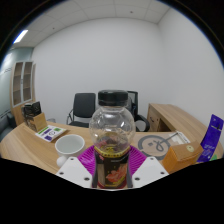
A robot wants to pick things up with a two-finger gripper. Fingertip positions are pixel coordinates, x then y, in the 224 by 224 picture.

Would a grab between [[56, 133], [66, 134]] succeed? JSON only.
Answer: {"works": true}

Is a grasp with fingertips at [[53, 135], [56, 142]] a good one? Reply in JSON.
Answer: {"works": true}

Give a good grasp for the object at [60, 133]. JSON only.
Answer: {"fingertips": [[53, 135], [61, 137]]}

